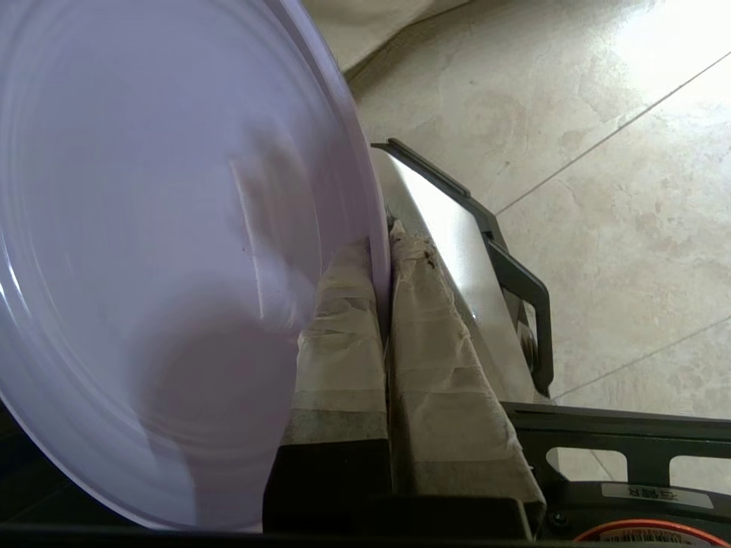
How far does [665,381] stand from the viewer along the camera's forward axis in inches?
32.00

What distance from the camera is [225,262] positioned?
176 millimetres

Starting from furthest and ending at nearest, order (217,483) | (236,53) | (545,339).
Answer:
(545,339)
(217,483)
(236,53)

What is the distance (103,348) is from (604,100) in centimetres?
75.5

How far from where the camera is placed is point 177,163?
168mm

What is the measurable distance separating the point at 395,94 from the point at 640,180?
1.301 feet

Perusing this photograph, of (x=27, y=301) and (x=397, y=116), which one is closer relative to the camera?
(x=27, y=301)

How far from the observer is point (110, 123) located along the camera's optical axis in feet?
0.547

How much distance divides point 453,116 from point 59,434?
0.739m

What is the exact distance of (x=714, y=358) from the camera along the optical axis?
30.70 inches

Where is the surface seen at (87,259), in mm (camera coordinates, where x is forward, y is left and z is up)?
(188, 110, 6)

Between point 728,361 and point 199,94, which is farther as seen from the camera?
point 728,361

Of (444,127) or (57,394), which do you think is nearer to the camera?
(57,394)

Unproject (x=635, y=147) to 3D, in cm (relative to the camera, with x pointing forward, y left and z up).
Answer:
(73.2, -39.3, 18.5)

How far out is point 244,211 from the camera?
16.7 centimetres

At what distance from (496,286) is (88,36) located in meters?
0.543

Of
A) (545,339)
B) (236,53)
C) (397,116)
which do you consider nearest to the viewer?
(236,53)

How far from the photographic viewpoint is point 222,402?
184 mm

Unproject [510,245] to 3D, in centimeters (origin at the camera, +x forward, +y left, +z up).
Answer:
(82.9, -24.0, 4.7)

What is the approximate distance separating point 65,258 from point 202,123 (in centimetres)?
8.3

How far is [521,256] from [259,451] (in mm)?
722

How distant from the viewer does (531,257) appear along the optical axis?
824 mm

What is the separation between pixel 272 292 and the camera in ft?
0.561
